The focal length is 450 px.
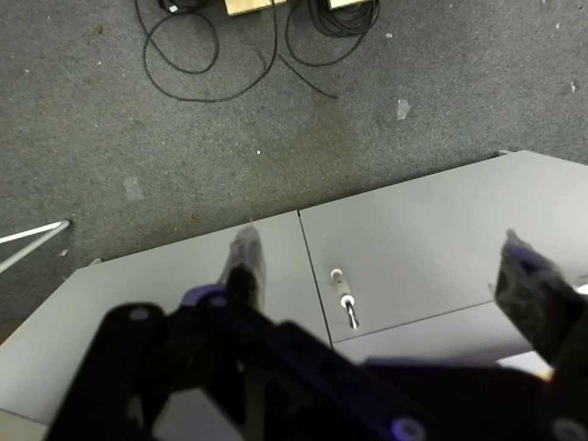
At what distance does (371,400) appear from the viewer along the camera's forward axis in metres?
0.074

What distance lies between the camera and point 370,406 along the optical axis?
7.3 cm

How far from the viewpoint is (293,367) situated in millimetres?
85

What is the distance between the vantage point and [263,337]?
94 millimetres

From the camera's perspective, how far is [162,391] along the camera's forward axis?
0.107 m

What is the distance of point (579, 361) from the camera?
0.088 m

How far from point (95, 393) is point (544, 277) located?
124 millimetres

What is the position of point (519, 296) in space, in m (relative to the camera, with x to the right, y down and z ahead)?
(0.073, 0.025, 0.147)

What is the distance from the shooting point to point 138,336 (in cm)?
9.9

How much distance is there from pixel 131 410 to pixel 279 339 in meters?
0.031

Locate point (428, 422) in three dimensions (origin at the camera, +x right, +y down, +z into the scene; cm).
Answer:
(2.1, 3.1, 7.0)

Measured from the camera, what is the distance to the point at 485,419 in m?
0.082

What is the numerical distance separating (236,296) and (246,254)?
0.025m

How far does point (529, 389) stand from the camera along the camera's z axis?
3.51 inches

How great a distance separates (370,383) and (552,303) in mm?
77

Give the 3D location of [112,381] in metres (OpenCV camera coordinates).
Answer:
(-0.035, 0.031, 0.086)
